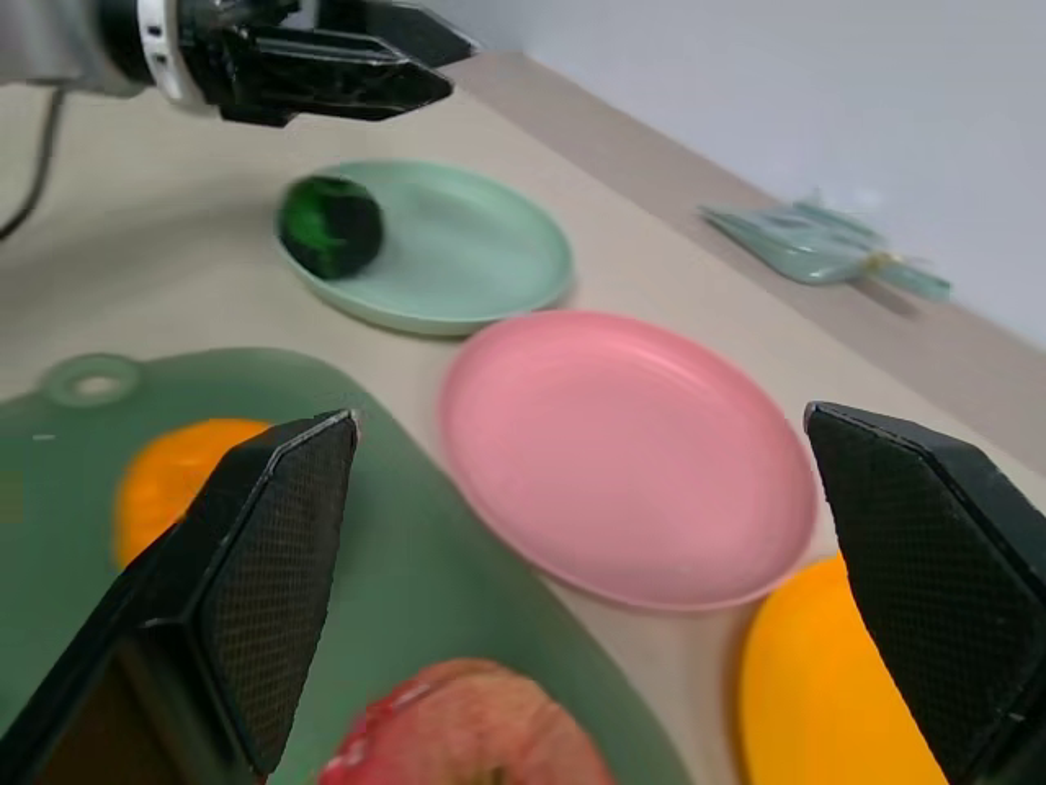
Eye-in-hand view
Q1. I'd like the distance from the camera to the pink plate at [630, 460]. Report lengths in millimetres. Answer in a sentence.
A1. The distance between the lens and the pink plate at [630, 460] is 342 millimetres.

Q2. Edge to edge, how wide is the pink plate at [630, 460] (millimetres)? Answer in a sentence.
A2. The breadth of the pink plate at [630, 460] is about 199 millimetres.

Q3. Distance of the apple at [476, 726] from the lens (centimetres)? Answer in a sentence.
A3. In this image, the depth of the apple at [476, 726] is roughly 17.0 centimetres.

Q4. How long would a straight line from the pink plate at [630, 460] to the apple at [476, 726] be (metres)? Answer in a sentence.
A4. In the real scene, the pink plate at [630, 460] and the apple at [476, 726] are separated by 0.194 metres, point to point.

